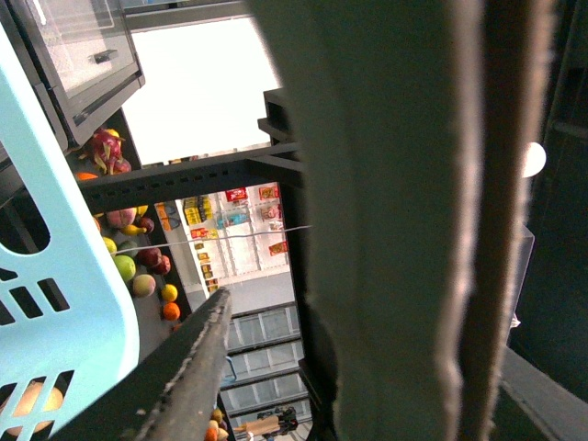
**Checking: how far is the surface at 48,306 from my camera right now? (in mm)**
220

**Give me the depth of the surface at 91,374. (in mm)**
204

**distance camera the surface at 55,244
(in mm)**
210

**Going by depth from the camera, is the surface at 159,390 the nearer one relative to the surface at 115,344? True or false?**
true

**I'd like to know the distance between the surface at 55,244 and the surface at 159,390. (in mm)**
185

